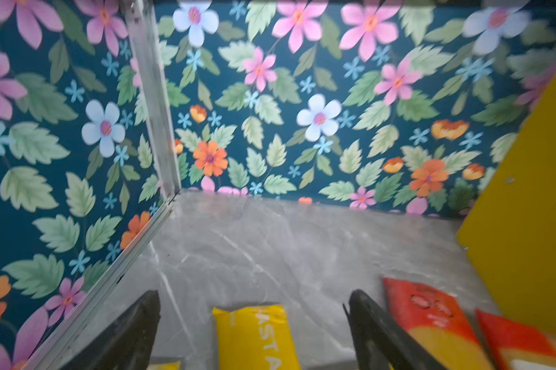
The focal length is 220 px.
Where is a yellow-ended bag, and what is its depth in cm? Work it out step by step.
Location: (254, 338)
Edges: (218, 341), (291, 337)
Size in the image = √((291 - 218)² + (341 - 337)²) = 73 px
Physical size ≈ 8.4 cm
Depth = focal length × physical size / size in the image = 220 × 8.4 / 73 = 25.3 cm
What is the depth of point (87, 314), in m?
0.315
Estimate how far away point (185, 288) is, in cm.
32.0
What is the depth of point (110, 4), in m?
0.360
